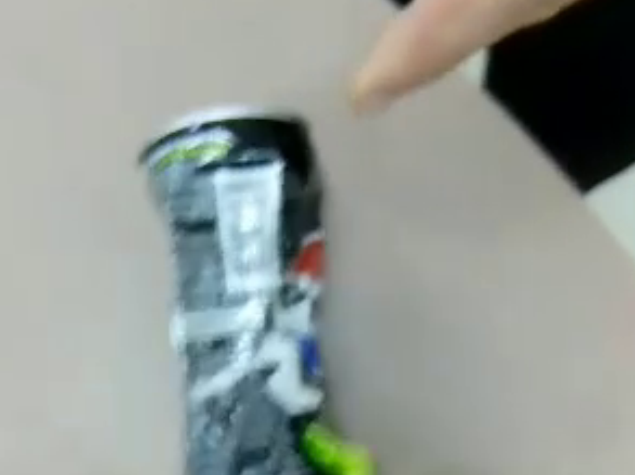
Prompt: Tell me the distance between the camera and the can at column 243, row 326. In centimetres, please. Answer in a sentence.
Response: The can at column 243, row 326 sits about 19.9 centimetres away.

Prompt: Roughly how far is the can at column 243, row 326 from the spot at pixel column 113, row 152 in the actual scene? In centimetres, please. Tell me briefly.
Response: About 9.0 centimetres apart.

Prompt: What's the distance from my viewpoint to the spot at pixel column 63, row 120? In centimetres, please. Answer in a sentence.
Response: Its depth is about 25.8 centimetres.

